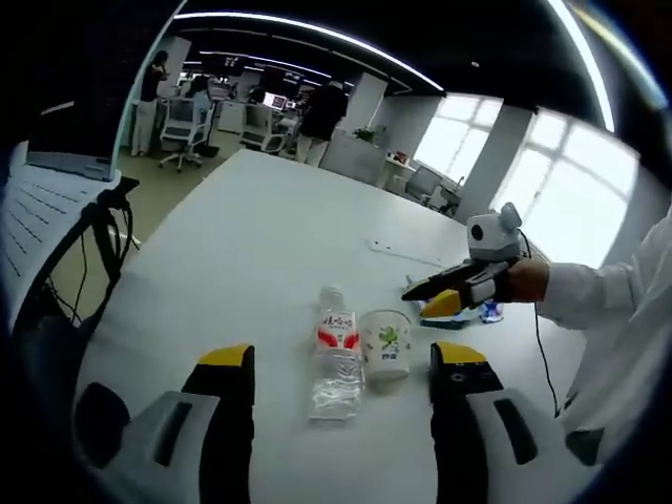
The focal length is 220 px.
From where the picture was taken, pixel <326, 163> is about 1.563 meters away.
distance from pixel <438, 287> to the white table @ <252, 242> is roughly 0.317 meters
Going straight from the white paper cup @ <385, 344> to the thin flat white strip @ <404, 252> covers 0.387 meters.
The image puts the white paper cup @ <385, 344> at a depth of 0.232 meters.
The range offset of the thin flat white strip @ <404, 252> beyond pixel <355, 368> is 0.388 meters.
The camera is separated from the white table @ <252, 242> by 0.376 meters.
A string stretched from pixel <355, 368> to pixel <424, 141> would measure 4.888 meters.
